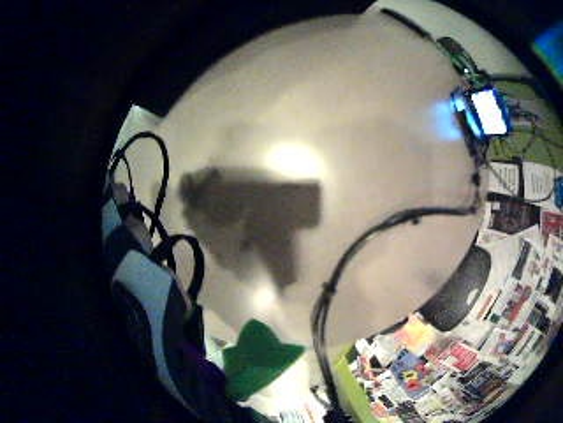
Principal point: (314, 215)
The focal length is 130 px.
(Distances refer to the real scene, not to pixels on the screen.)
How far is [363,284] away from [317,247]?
0.077 meters

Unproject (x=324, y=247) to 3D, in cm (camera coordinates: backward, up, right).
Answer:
(-13.0, -3.1, 1.0)

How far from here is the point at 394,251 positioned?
137 millimetres

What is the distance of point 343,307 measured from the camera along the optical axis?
0.148 meters

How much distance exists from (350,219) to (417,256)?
0.373ft

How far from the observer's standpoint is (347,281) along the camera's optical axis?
14.3 cm

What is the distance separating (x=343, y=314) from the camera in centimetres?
15.1

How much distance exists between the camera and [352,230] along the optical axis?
126mm

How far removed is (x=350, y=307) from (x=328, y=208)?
13.4 centimetres

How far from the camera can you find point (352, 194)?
0.118 m

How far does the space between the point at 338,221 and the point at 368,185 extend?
0.044 meters

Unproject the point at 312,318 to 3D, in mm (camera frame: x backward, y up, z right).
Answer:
(-152, -139, -4)

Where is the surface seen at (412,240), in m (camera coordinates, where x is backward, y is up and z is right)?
(-0.137, -0.030, 0.118)

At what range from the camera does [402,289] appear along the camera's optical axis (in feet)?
0.485

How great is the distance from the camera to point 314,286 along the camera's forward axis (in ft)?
0.460

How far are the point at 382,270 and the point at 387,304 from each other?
6.4 centimetres

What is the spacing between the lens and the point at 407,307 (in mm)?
157

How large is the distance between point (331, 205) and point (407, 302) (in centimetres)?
19.6
